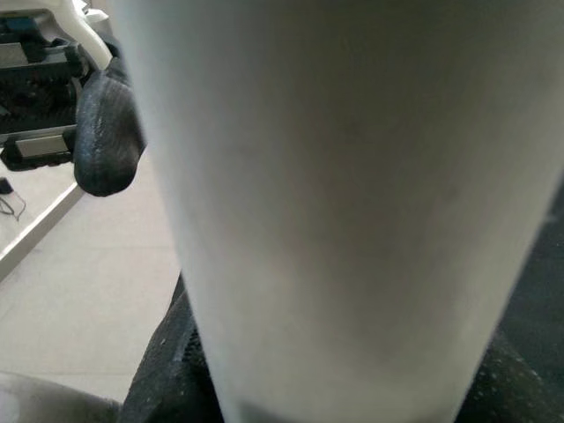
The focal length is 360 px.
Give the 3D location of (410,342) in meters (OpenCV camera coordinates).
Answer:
(0.021, 0.022, 0.057)

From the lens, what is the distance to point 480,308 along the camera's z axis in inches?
2.22

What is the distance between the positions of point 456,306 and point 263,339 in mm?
31

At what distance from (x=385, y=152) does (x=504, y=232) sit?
2.2 cm

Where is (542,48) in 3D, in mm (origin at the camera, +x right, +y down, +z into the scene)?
(28, -17, 38)

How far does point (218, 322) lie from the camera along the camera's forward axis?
6.2cm

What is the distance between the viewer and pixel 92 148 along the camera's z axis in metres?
0.108

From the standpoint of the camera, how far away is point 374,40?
3.8 cm

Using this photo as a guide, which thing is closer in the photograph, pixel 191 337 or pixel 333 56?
pixel 333 56

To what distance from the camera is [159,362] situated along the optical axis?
63 mm

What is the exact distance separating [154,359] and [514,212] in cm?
6.3

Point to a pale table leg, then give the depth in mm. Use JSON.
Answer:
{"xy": [343, 202], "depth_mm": 46}

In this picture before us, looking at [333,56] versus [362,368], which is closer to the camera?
[333,56]

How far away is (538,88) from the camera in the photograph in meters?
0.039

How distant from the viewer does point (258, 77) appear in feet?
0.135

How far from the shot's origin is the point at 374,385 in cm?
6.2
